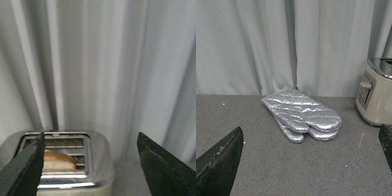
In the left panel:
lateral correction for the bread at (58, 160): left
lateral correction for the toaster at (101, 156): right
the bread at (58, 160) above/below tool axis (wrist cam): 18.2 centimetres down
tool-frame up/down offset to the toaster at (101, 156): 20.4 centimetres down
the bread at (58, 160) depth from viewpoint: 30.4 centimetres
